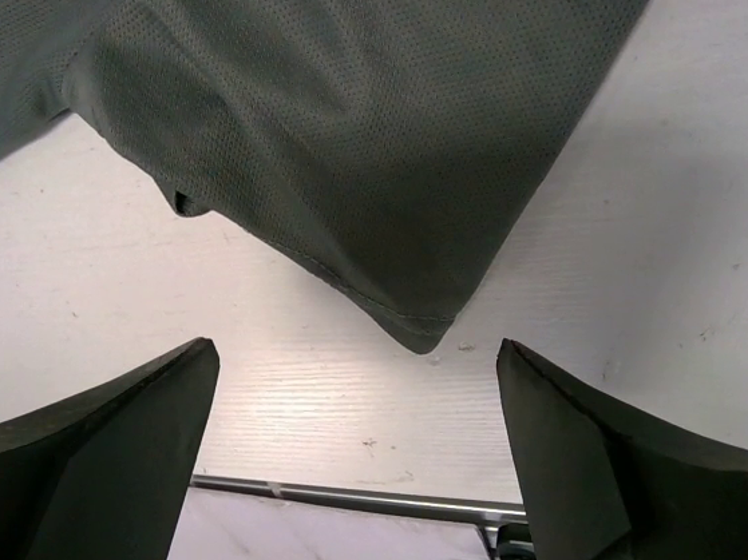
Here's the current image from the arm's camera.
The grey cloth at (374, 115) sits 6.7 centimeters from the gripper's fingertips.
